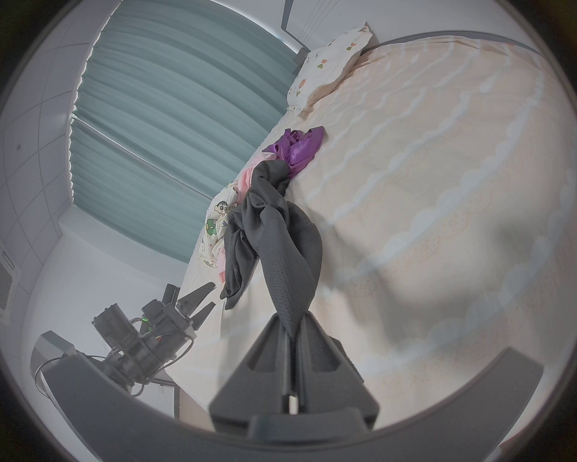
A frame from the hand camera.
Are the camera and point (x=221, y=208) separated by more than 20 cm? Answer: yep
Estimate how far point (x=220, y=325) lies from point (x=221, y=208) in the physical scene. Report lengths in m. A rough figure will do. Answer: 0.29 m
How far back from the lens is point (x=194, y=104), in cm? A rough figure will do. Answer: 104 cm
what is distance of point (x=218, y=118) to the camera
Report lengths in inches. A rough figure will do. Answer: 46 in
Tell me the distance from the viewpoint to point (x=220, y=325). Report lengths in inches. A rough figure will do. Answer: 12 in
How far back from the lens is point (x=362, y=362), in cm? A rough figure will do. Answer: 9 cm
